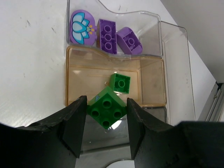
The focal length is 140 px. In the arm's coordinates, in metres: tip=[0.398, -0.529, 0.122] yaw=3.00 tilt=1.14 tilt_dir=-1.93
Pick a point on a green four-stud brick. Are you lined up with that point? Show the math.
Green four-stud brick: pixel (106, 112)
Going straight down, the gripper lands at: (106, 100)
Error right in the image ≈ -0.003 m
Error up in the image ≈ -0.012 m
Image right, in the arm's axes = (cos(yaw), sin(yaw)) = (cos(3.00), sin(3.00)) = (-0.990, 0.141)
Image up, in the arm's axes = (-sin(yaw), cos(yaw)) = (-0.141, -0.990)
Move = error right × image right + error up × image up = -0.003 × (-0.990, 0.141) + (-0.012) × (-0.141, -0.990) = (0.005, 0.011) m
Goal = tip + move = (0.398, -0.529) + (0.005, 0.011) = (0.403, -0.518) m
Distance to move = √(0.005² + 0.011²) = 0.012 m
Lined up (within 0.02 m)? 0.012 < 0.02, so yes
